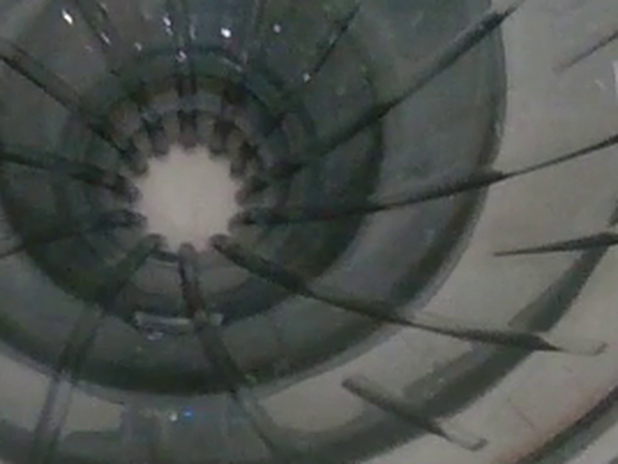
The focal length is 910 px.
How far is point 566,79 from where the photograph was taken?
10.0cm

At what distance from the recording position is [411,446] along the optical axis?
0.079 m

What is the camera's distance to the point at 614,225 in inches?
3.44

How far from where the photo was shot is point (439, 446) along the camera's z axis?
78 mm

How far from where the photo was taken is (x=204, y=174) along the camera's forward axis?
0.155m

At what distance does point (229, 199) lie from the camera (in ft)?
0.507

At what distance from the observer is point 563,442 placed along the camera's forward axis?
71 mm
